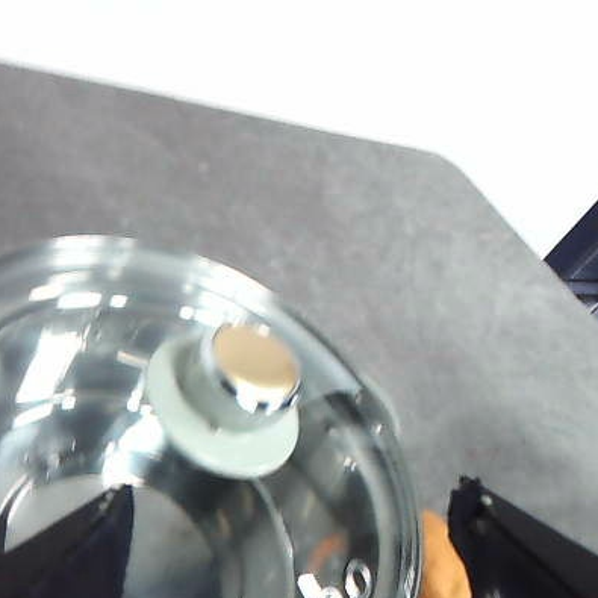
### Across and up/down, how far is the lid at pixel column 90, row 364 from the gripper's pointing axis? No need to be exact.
4 inches left, then 2 inches down

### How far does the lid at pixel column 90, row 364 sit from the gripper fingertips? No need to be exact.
approximately 10 inches

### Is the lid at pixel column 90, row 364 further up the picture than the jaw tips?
yes

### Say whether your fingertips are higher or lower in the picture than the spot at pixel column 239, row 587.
higher

